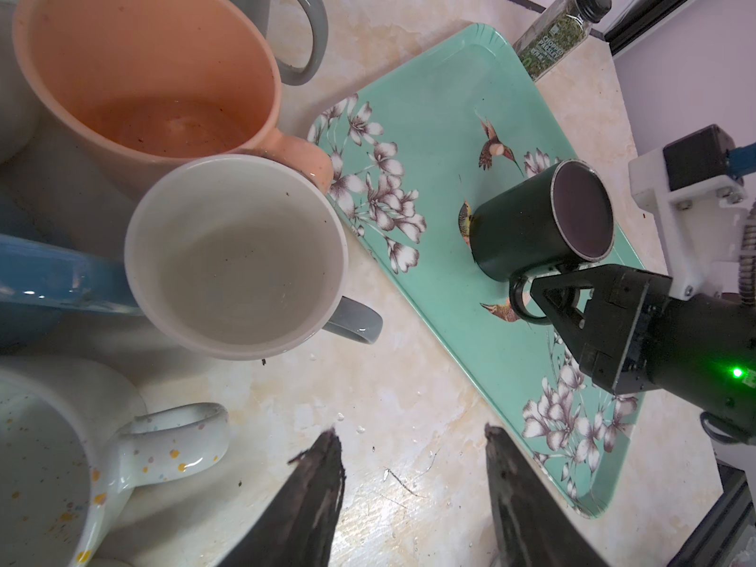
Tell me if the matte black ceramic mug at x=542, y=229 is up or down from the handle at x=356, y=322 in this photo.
up
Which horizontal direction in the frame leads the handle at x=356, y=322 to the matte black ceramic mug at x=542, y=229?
right
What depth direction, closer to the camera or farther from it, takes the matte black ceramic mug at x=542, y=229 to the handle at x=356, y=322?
closer
